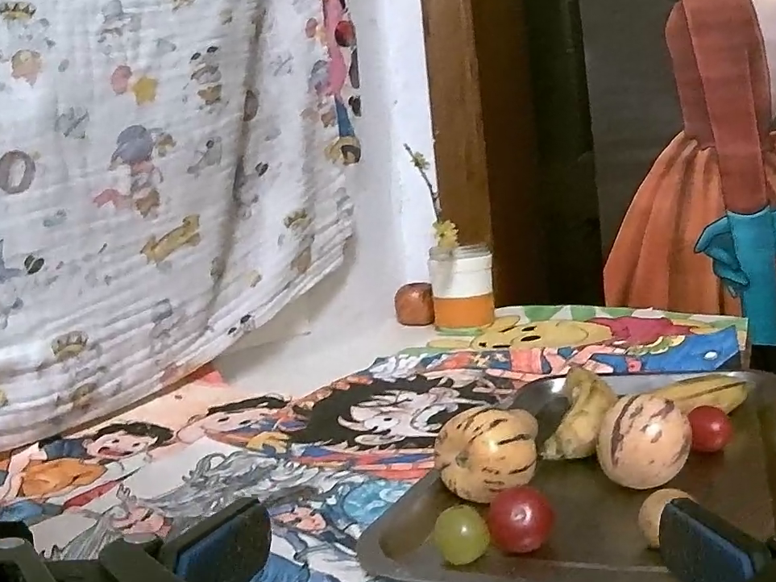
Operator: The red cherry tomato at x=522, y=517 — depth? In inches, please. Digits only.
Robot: 10.0
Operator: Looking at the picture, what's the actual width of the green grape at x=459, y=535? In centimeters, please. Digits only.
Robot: 2.4
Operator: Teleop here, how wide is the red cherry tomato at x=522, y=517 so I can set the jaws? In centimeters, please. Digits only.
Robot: 2.9
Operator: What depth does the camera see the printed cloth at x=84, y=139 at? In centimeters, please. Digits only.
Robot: 40.7
